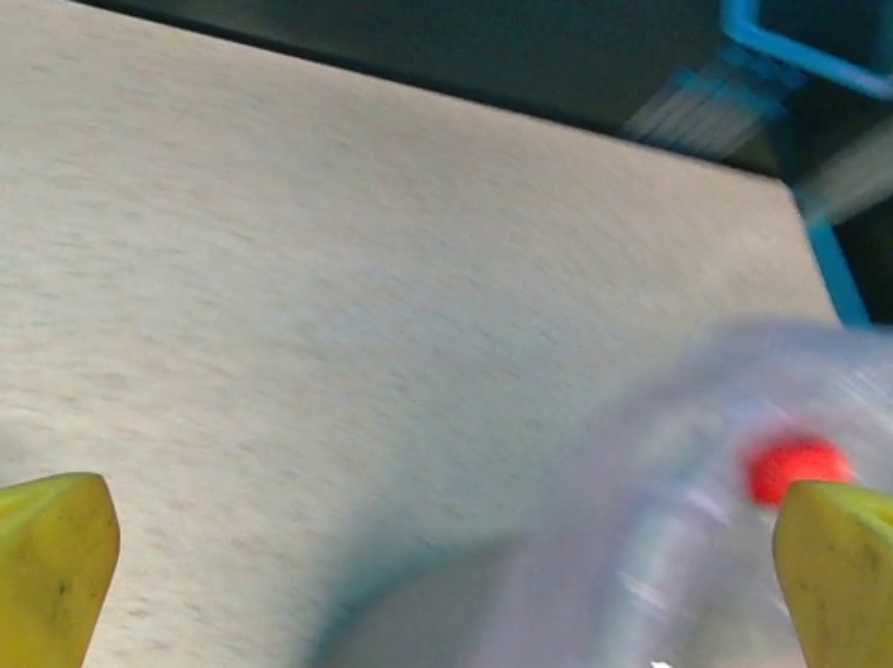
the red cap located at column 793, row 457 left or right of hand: right
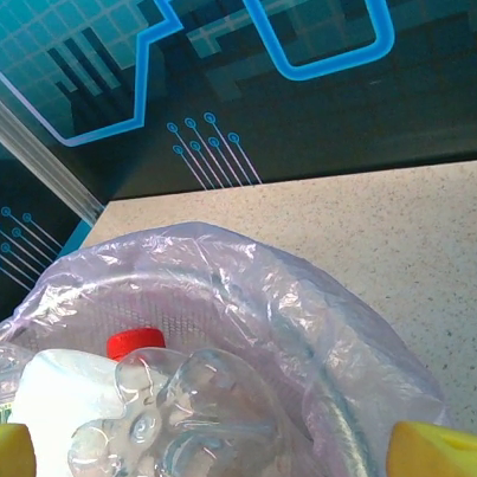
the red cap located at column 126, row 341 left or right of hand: left
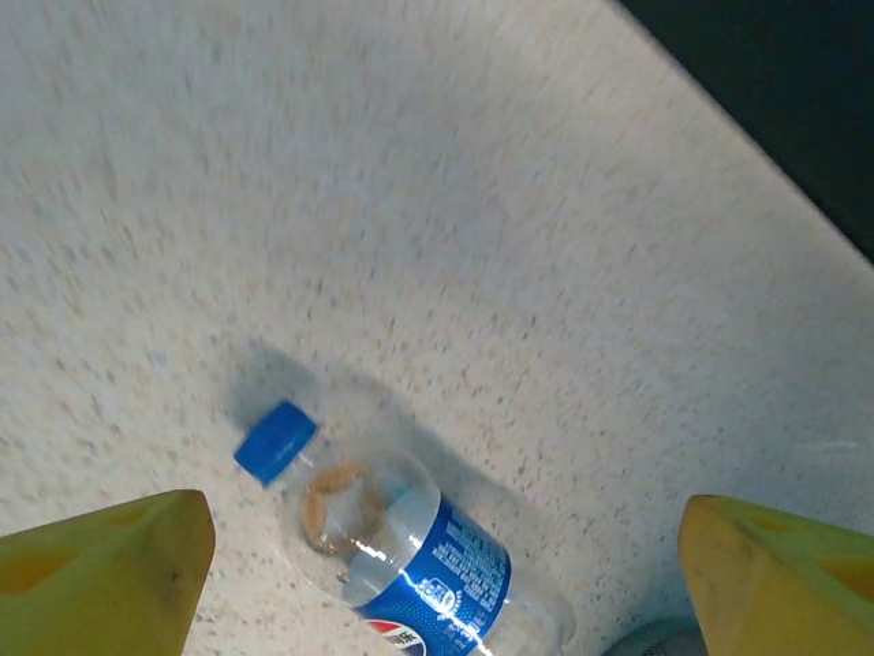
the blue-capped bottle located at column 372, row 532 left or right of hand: left
